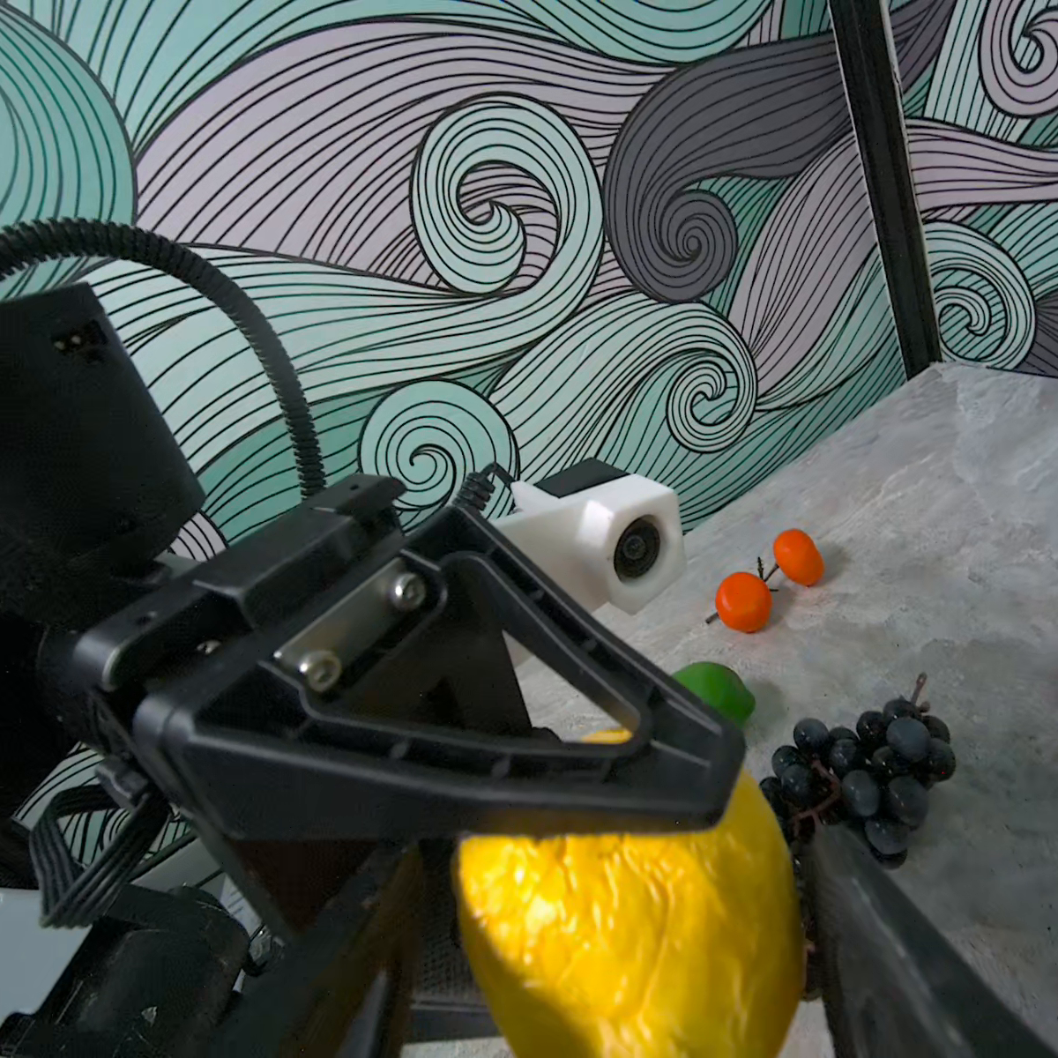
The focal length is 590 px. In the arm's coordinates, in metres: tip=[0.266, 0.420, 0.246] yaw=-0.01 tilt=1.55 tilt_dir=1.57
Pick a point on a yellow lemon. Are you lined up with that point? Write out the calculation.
Yellow lemon: at (632, 938)
Spot straight below the gripper: (608, 862)
Offset right in the image ~ 0.005 m
Offset up in the image ~ -0.015 m
Image right, in the arm's axes = (cos(yaw), sin(yaw)) = (cos(-0.01), sin(-0.01)) = (1.000, -0.010)
Image up, in the arm's axes = (-sin(yaw), cos(yaw)) = (0.010, 1.000)
Move = offset right * image right + offset up * image up = 0.005 * (1.000, -0.010) + (-0.015) * (0.010, 1.000) = (0.005, -0.015) m
Target = tip + move = (0.266, 0.420) + (0.005, -0.015) = (0.271, 0.405) m
Length of the move = sqrt(0.005**2 + (-0.015)**2) = 0.016 m
Lined up (within 0.02 m)? 0.016 < 0.02, so yes
